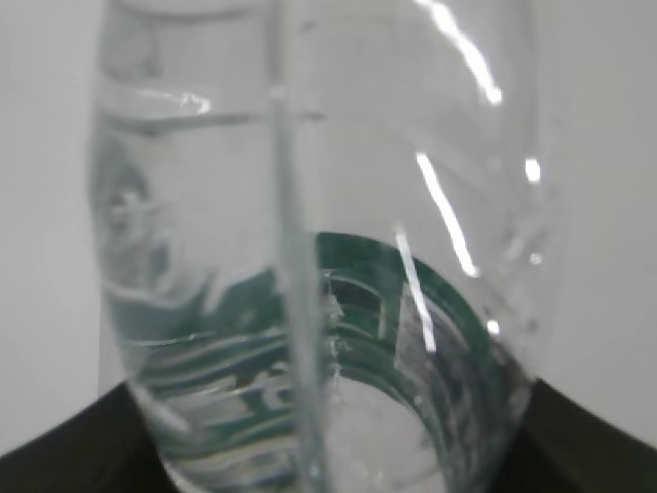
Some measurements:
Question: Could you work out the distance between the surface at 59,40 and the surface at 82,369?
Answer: It's about 23.9 centimeters.

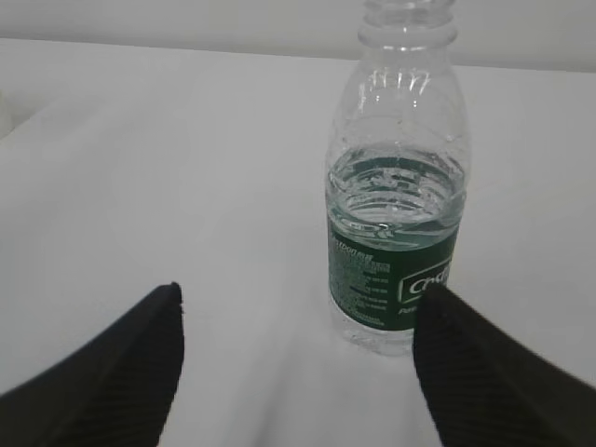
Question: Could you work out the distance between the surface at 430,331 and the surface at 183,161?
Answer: It's about 31.9 centimeters.

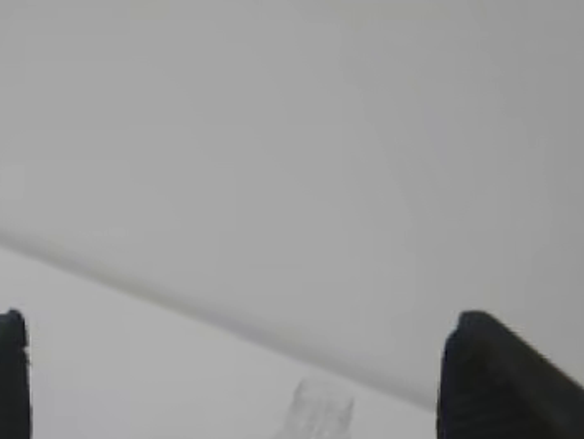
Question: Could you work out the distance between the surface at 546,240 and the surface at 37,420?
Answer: It's about 40.4 centimeters.

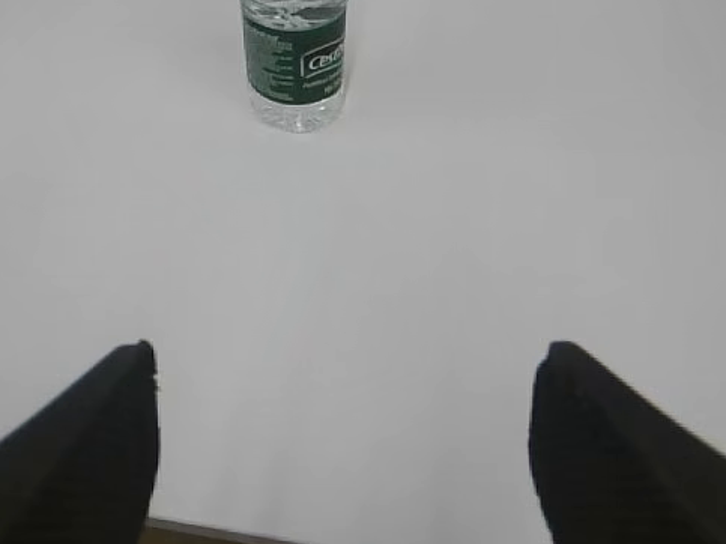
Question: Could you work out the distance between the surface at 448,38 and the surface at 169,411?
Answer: It's about 31.9 centimeters.

